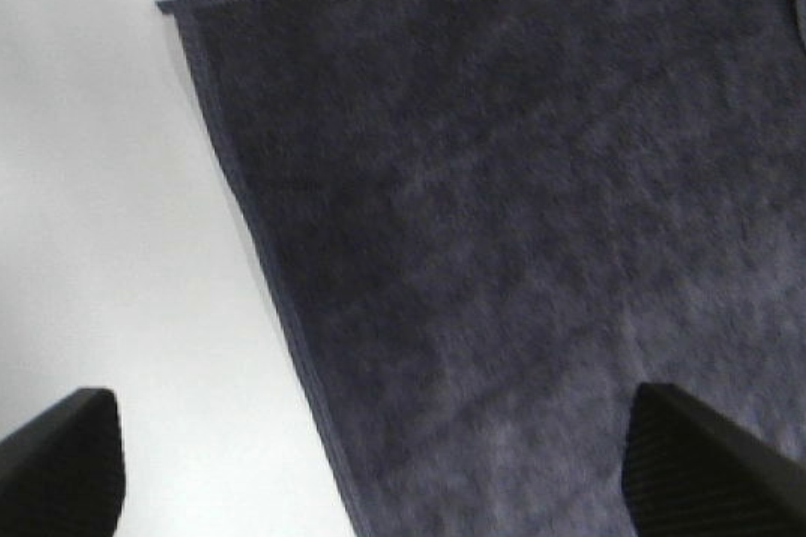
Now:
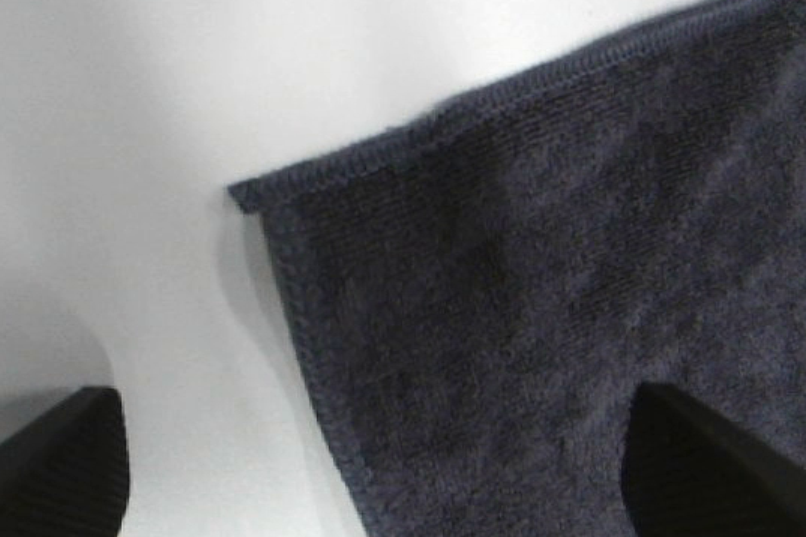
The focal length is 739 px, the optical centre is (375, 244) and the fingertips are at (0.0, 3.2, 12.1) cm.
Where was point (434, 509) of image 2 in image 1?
[296, 225]
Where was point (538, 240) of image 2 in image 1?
[362, 61]
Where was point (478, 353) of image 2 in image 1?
[323, 129]
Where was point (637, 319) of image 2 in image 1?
[440, 126]
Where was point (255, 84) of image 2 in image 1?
out of view
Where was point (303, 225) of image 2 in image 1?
[200, 26]
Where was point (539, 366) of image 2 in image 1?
[368, 145]
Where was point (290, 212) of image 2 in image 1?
[191, 16]
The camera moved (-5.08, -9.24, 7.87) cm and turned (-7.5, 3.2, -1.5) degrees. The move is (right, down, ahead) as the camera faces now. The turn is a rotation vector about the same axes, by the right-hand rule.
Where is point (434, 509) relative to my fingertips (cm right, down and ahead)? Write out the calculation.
Match in image 1: (296, 225)
Lens distortion: small
Corrected for the turn = (296, 225) rotated by (7.5, -3.2, 1.5) degrees = (254, 124)
Disparity in y = 124 - 509 = -385 px
Pixels from centre = 124 - 244 = -120 px
Depth = (focal length · move down - pixels from centre · move ahead) / disparity = (739 · (-9.24) - (-120) · 7.87) / (-385) = (-6828.36 - (-944.4)) / (-385) = -5883.96 / (-385) = 15.3 cm
Right of the camera = (x - centre x) · depth / focal length = (434 - 375) · 15.3 / 739 = 1.2 cm
Down from the camera = (y - centre y) · depth / focal length = (509 - 244) · 15.3 / 739 = 5.5 cm
From the fingertips = (right, down, depth) - fingertips = (1.2, 5.5, 15.3) - (0.0, 3.2, 12.1) = (1.2, 2.3, 3.2) cm
Between the fingers? no
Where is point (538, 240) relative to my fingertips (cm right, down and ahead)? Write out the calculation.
Match in image 1: (362, 61)
Lens distortion: small
Corrected for the turn = (362, 61) rotated by (7.5, -3.2, 1.5) degrees = (325, -47)
Disparity in y = -47 - 240 = -287 px
Pixels from centre = -47 - 244 = -291 px
Depth = (focal length · move down - pixels from centre · move ahead) / disparity = (739 · (-9.24) - (-291) · 7.87) / (-287) = (-6828.36 - (-2290.17)) / (-287) = -4538.19 / (-287) = 15.8 cm
Right of the camera = (x - centre x) · depth / focal length = (538 - 375) · 15.8 / 739 = 3.5 cm
Down from the camera = (y - centre y) · depth / focal length = (240 - 244) · 15.8 / 739 = -0.1 cm
From the fingertips = (right, down, depth) - fingertips = (3.5, -0.1, 15.8) - (0.0, 3.2, 12.1) = (3.5, -3.3, 3.7) cm
Between the fingers? no
